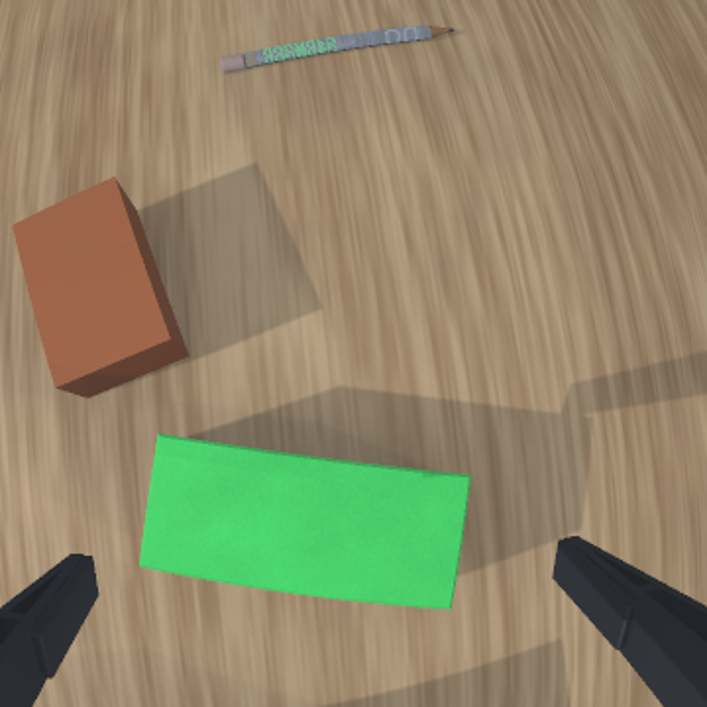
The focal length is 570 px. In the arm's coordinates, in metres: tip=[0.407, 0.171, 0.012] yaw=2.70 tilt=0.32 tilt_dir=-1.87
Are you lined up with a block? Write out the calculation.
Block: pixel (305, 523)
Going straight down, the gripper lands at: (326, 546)
Gap right in the image ≈ -0.007 m
Gap up in the image ≈ 0.007 m
Image right, in the arm's axes = (cos(yaw), sin(yaw)) = (cos(2.70), sin(2.70)) = (-0.904, 0.427)
Image up, in the arm's axes = (-sin(yaw), cos(yaw)) = (-0.427, -0.904)
Move = gap right × image right + gap up × image up = -0.007 × (-0.904, 0.427) + 0.007 × (-0.427, -0.904) = (0.003, -0.009) m
New position = tip + move = (0.407, 0.171) + (0.003, -0.009) = (0.410, 0.162) m
Distance to move = √(0.003² + (-0.009)²) = 0.009 m
Lined up (within 0.02 m)? 0.009 < 0.02, so yes
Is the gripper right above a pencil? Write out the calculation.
Pencil: pixel (330, 46)
Going straight down, the gripper lands at: (326, 546)
Gap right in the image ≈ 0.010 m
Gap up in the image ≈ 0.189 m
Image right, in the arm's axes = (cos(yaw), sin(yaw)) = (cos(2.70), sin(2.70)) = (-0.904, 0.427)
Image up, in the arm's axes = (-sin(yaw), cos(yaw)) = (-0.427, -0.904)
Move = gap right × image right + gap up × image up = 0.010 × (-0.904, 0.427) + 0.189 × (-0.427, -0.904) = (-0.090, -0.167) m
New position = tip + move = (0.407, 0.171) + (-0.090, -0.167) = (0.317, 0.004) m
Distance to move = √((-0.090)² + (-0.167)²) = 0.190 m
Lined up (within 0.02 m)? 0.190 ≥ 0.02, so no
